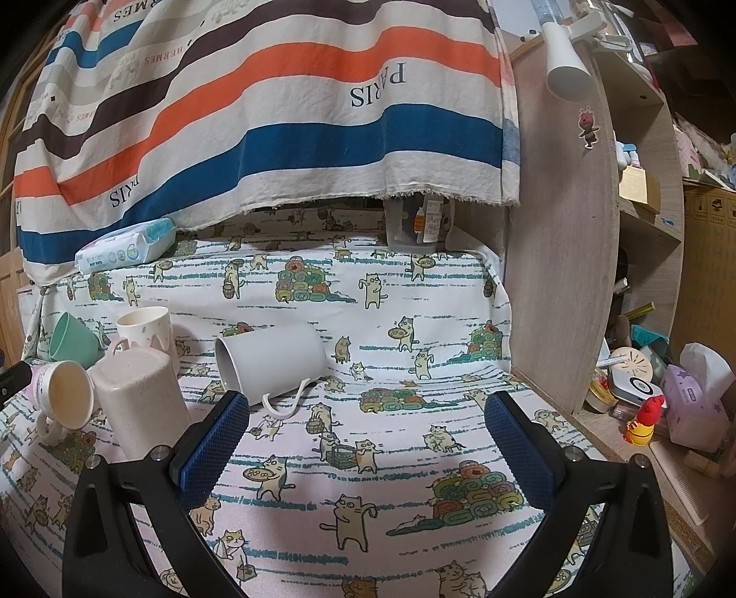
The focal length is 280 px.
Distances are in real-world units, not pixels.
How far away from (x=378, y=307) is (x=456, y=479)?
26.0 cm

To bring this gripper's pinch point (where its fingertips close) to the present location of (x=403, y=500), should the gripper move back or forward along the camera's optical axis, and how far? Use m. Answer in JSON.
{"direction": "forward", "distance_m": 0.049}

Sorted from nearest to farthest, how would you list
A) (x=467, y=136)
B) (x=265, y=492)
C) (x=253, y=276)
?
(x=265, y=492) < (x=467, y=136) < (x=253, y=276)

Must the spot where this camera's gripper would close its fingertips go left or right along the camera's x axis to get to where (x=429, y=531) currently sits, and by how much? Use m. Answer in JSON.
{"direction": "right", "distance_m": 0.041}

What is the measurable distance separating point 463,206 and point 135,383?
0.55 meters

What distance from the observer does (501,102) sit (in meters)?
0.29

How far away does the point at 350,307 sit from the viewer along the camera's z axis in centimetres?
39.8

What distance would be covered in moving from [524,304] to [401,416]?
23.7 centimetres

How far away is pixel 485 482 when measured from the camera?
0.19 metres

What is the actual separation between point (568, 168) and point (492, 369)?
1.001ft

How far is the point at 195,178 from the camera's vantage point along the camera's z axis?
0.36 m

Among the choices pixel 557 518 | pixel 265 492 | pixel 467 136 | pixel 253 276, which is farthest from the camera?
pixel 253 276

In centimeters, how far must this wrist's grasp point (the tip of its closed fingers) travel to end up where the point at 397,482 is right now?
12.4

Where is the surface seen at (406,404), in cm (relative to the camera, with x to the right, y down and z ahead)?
(4.3, 10.5, 30.5)

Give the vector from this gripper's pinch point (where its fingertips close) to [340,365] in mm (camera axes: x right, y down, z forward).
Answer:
(-41, 43, 277)

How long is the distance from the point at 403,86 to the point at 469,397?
15.28 inches

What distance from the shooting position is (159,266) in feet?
1.13

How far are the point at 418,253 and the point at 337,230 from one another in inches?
7.24

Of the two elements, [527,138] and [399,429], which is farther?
[527,138]

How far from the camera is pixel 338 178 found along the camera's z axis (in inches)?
14.62

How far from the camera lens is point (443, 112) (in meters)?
0.28

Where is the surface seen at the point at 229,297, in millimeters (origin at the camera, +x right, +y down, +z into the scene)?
(-195, -18, 364)

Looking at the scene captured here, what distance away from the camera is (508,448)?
84 mm

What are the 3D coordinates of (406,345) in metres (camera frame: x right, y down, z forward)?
(0.057, 0.052, 0.416)

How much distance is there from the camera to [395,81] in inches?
10.38

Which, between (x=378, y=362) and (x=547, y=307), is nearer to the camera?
(x=547, y=307)
